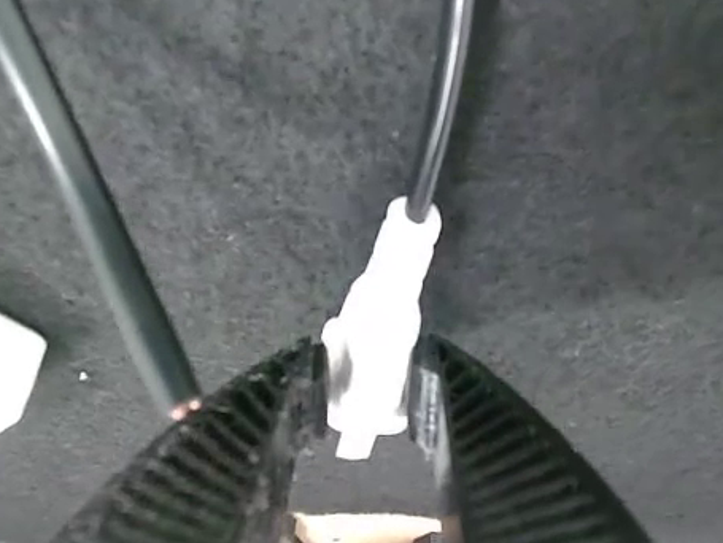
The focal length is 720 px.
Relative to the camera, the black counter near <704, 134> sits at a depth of 10 centimetres.
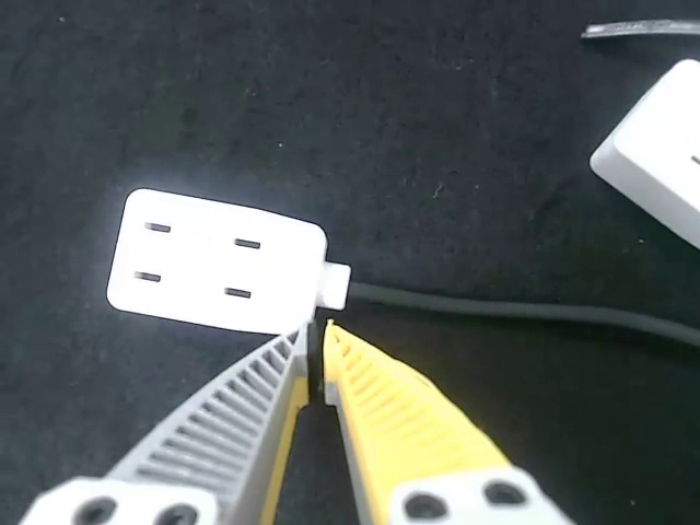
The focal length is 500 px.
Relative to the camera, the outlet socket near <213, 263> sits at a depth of 12 centimetres.
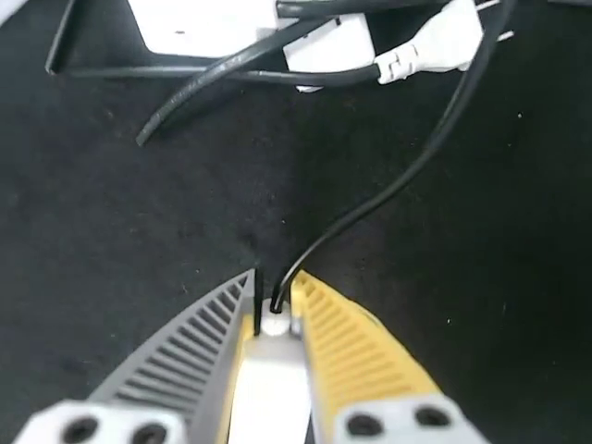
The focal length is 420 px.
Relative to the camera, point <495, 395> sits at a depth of 18 centimetres.
